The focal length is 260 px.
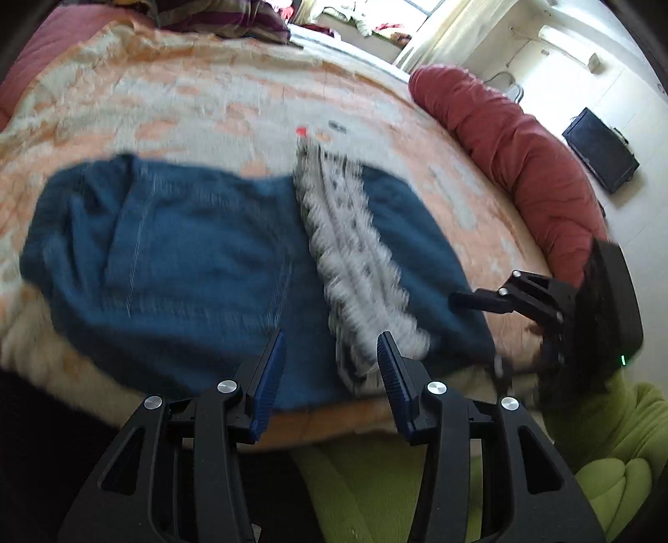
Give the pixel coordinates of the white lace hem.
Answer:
(355, 267)

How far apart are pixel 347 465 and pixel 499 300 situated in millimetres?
179

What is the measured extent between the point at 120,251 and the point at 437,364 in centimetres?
21.5

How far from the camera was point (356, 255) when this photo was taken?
177 mm

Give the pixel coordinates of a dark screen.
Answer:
[601,150]

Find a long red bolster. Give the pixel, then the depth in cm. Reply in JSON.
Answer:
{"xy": [514, 167], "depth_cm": 58.9}

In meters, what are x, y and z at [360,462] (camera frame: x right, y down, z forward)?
(0.023, 0.147, 0.162)

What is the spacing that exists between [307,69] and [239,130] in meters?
0.393

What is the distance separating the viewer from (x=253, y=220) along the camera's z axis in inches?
6.87

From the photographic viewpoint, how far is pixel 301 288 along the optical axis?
16.7cm

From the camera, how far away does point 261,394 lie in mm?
78

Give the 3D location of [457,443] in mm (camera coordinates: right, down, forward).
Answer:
(33, 44, 50)

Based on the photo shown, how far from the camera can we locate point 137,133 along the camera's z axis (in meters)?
0.187

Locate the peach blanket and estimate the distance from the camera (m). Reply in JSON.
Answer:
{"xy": [175, 100], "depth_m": 0.238}

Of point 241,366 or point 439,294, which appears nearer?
point 241,366

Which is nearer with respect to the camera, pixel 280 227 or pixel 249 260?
pixel 249 260

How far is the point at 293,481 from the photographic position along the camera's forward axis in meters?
0.133

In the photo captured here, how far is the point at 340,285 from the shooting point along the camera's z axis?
159 mm

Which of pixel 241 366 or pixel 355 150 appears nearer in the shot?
pixel 241 366

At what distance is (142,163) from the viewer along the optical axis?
0.122 m

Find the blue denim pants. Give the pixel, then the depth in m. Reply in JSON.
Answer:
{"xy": [201, 251], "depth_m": 0.133}

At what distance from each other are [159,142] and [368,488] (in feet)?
1.187
